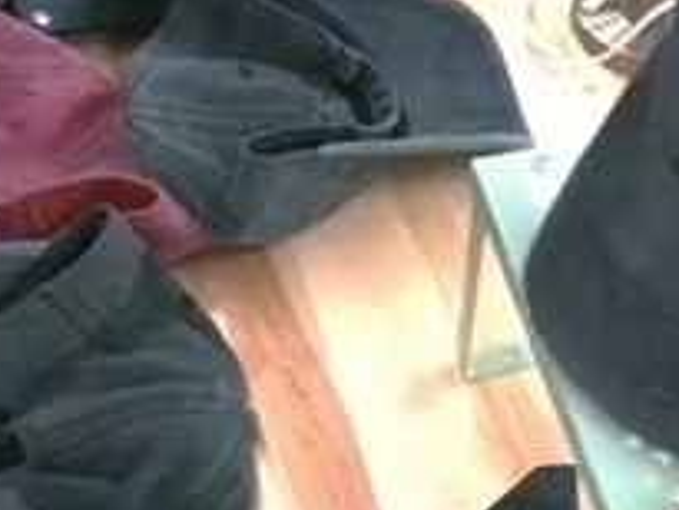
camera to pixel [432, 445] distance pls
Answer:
The depth is 530 millimeters.
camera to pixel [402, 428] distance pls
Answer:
The depth is 536 millimeters.
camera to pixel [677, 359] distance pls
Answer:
The depth is 332 millimeters.
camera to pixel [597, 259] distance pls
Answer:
The depth is 349 millimeters.
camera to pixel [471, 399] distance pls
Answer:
The depth is 546 millimeters.
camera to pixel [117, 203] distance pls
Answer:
The depth is 570 millimeters.
